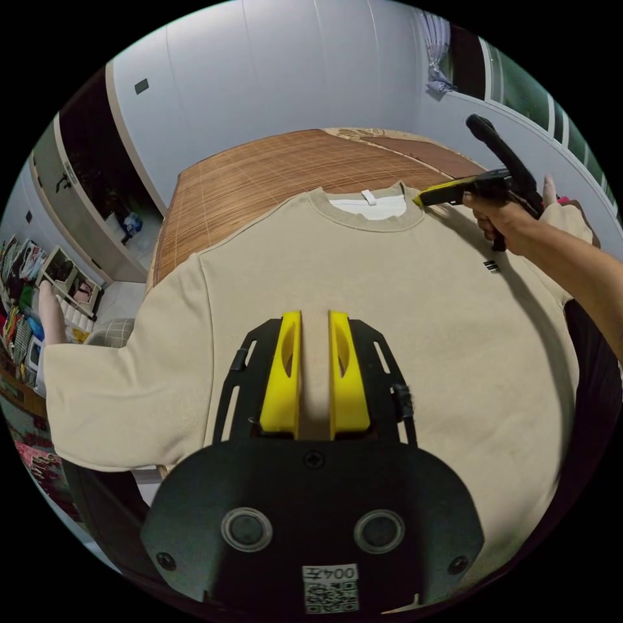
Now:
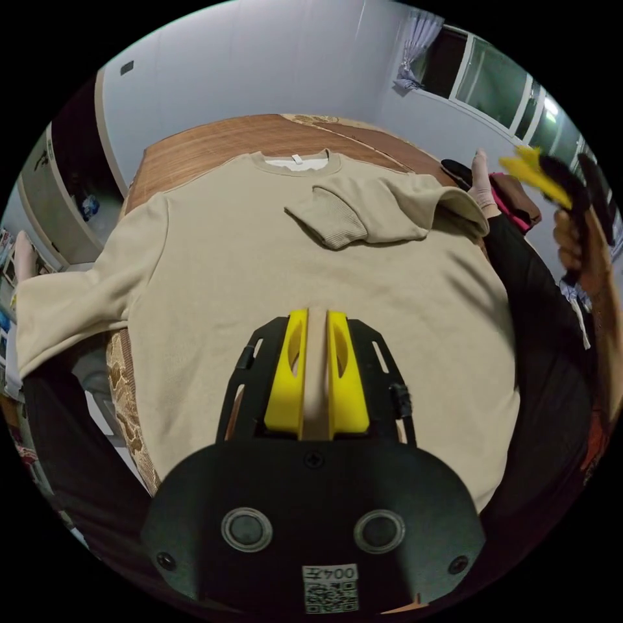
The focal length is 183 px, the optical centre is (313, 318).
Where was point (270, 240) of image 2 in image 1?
hidden
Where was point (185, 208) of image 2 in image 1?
[232, 291]
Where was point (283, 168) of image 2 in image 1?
[357, 217]
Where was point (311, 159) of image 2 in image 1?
[385, 196]
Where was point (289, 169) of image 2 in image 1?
[365, 218]
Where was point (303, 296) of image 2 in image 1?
hidden
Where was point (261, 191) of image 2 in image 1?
[337, 263]
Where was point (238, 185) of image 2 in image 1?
[303, 250]
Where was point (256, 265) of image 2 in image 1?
hidden
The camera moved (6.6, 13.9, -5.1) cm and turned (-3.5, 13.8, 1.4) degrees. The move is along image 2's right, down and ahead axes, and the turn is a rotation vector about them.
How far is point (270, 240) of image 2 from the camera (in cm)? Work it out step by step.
In image 1: hidden, so can't triangulate
Depth by eye ≈ 21.8 cm
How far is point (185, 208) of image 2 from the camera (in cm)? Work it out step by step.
In image 1: (232, 291)
Lens distortion: too large to triangulate
Depth by eye ≈ 22.3 cm
